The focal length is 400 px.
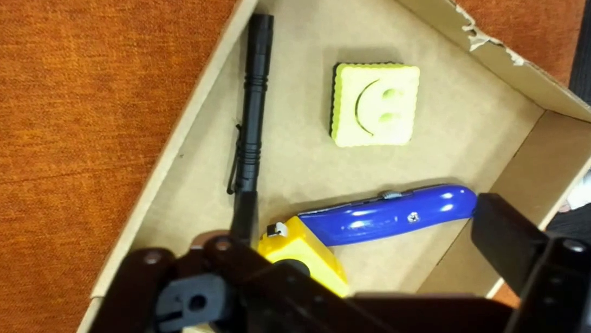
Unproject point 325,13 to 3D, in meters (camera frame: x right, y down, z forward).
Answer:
(0.019, -0.099, 0.255)

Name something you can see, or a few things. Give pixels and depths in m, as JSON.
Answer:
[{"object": "yellow tape measure", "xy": [309, 256], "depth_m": 0.276}, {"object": "blue utility knife", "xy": [387, 216], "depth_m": 0.290}, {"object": "open cardboard box", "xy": [549, 159], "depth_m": 0.280}, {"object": "black pen-like flashlight", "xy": [254, 108], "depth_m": 0.254}]

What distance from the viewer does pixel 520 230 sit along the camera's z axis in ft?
0.422

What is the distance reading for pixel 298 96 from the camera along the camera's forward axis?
27.0 centimetres

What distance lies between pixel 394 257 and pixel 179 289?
0.801ft

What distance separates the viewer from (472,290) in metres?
0.290

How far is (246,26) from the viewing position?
248 mm

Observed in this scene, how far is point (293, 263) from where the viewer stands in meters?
0.273

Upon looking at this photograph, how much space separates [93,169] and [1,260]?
0.310 feet

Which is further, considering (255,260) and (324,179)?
(324,179)

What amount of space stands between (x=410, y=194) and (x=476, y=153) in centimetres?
6.0

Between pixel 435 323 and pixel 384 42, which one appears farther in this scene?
pixel 384 42

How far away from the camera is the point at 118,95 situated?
0.263 metres

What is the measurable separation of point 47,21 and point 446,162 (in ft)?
0.938

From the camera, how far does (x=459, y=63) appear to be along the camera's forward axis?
0.910 ft

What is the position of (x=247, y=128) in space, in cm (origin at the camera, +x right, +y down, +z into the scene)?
(-3.1, -2.5, 25.8)

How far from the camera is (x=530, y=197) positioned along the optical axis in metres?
0.281

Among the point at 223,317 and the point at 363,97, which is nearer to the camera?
the point at 223,317
